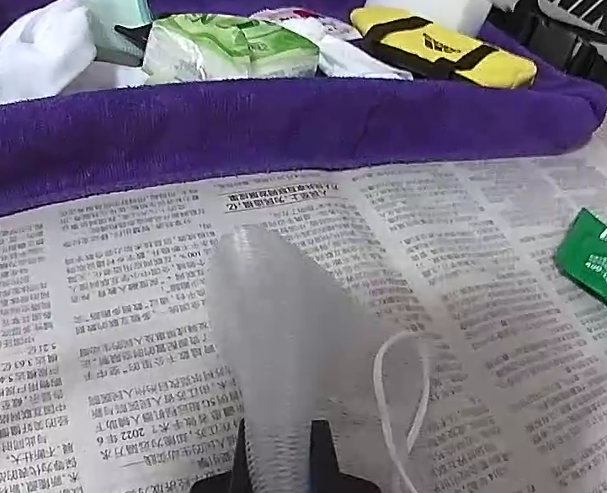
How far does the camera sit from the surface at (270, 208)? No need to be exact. 7 in
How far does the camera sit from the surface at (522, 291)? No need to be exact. 7 in
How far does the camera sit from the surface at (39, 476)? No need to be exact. 4 in
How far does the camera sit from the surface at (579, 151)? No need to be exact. 11 in
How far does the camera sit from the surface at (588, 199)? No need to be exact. 10 in
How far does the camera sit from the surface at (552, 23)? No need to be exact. 15 in
